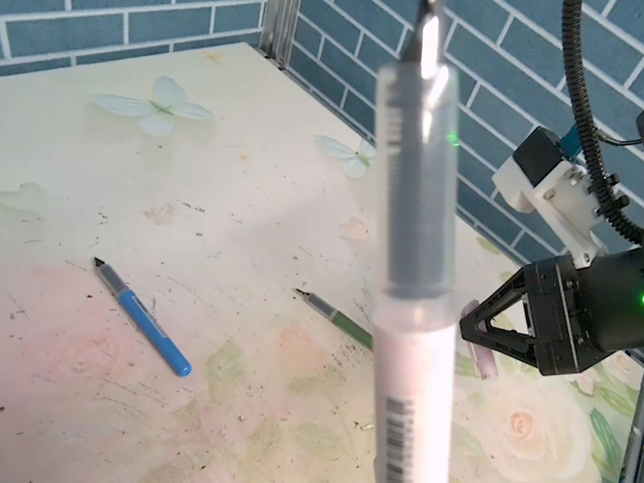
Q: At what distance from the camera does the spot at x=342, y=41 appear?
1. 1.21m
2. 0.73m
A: 2. 0.73m
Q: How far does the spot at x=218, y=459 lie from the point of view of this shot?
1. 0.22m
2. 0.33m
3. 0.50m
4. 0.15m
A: 2. 0.33m
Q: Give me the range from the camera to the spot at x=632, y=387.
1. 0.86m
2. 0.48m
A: 2. 0.48m
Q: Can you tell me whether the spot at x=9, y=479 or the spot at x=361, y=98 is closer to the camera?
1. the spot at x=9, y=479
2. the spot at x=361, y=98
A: 1. the spot at x=9, y=479
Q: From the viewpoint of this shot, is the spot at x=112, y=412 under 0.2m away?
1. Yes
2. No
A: 2. No
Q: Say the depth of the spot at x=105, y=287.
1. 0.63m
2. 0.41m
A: 2. 0.41m
